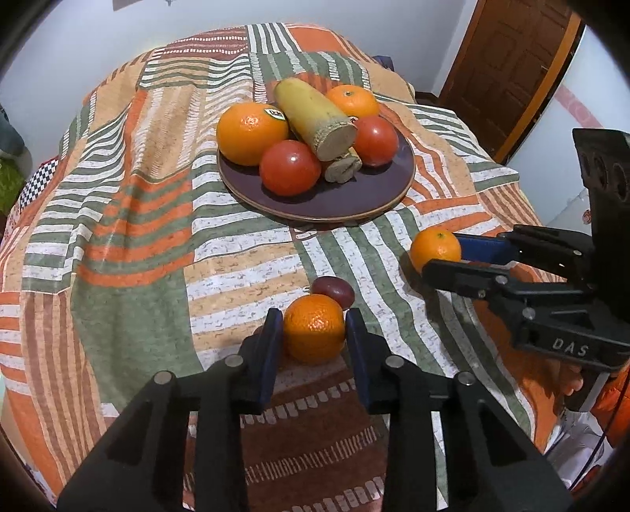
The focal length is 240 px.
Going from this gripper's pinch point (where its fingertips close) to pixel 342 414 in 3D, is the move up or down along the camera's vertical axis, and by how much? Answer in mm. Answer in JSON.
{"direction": "down", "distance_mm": 56}

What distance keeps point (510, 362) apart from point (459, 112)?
7.192 ft

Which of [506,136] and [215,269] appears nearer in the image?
[215,269]

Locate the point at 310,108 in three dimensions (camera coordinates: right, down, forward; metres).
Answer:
(-0.004, -0.107, 0.157)

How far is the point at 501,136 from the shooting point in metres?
1.287

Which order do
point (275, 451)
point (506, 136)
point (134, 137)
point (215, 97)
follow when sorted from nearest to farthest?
1. point (275, 451)
2. point (134, 137)
3. point (215, 97)
4. point (506, 136)

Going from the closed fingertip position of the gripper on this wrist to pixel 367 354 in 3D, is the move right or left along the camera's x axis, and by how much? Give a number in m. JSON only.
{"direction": "right", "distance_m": 0.019}

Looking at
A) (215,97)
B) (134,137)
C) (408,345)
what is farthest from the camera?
(215,97)

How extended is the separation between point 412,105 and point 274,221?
29.8cm

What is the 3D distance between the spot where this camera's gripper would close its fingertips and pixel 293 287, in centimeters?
3.3

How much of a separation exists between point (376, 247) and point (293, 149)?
0.095 metres

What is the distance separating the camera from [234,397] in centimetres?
6.3

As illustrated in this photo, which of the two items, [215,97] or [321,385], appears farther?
[215,97]

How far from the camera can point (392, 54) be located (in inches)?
47.59

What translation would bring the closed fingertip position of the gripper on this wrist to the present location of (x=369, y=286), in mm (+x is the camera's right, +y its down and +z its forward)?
(36, -13, 28)

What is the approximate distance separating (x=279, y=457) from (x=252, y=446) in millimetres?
16

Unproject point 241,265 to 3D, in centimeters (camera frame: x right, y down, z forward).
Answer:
(-5.1, 0.8, 16.2)

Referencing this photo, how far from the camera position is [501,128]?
49.30 inches

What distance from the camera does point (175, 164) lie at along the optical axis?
0.210 metres

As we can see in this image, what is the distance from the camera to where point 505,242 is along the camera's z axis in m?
0.125

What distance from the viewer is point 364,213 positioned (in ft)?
0.589

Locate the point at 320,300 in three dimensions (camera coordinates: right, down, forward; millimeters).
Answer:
(2, 24, 122)

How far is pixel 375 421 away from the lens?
0.368 ft

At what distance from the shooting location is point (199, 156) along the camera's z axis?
0.200 meters

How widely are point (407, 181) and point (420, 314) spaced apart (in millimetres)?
117

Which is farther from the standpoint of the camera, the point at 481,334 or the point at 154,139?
the point at 154,139

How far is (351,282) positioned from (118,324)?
0.168m
